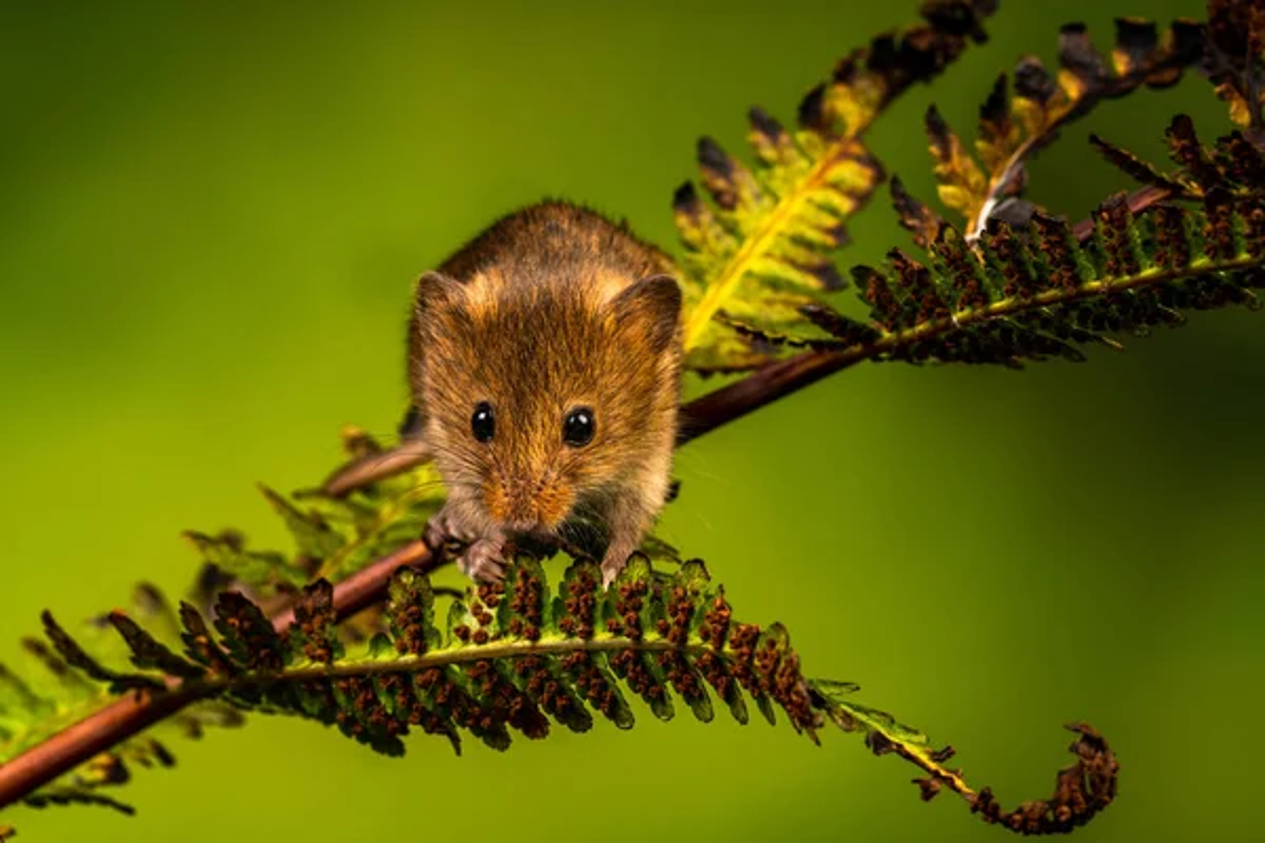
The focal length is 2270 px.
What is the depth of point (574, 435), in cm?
24.5
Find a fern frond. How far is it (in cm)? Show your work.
Location: (547, 675)
Endpoints: (49, 624), (1103, 742)
Span in pixels = √((1103 − 49)² + (742 − 624)²) = 1061 px
Physical span ≈ 8.9 cm
Depth = focal length × physical span ÷ span in pixels = 2270 × 8.9 ÷ 1061 = 19.0 cm
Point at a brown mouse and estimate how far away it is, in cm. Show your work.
Location: (549, 388)
Endpoints: (540, 544), (557, 203)
Span in pixels = √((557 − 540)² + (544 − 203)²) = 341 px
Physical span ≈ 3.7 cm
Depth = focal length × physical span ÷ span in pixels = 2270 × 3.7 ÷ 341 = 24.6 cm
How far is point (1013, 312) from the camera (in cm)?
19.1
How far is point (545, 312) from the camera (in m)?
0.247
